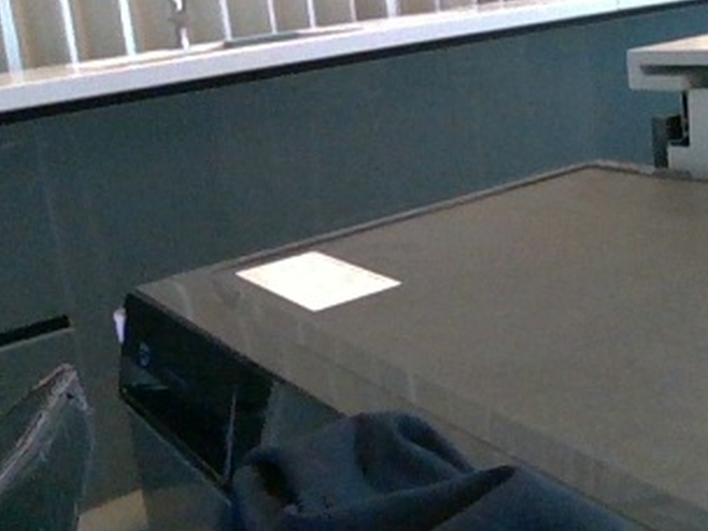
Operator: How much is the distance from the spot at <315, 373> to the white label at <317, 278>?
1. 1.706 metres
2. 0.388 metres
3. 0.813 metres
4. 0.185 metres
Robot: 4.
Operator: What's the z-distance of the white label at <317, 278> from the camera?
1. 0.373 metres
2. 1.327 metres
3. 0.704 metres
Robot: 3.
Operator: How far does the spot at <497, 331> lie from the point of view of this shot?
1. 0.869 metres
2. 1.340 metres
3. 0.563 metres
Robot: 3.
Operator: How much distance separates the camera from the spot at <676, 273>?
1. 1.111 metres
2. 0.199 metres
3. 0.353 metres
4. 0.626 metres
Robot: 4.
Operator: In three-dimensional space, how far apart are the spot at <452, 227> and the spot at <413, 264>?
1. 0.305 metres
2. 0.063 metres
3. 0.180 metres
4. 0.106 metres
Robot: 4.
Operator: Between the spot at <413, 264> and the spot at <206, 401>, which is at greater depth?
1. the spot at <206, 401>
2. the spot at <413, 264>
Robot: 2.
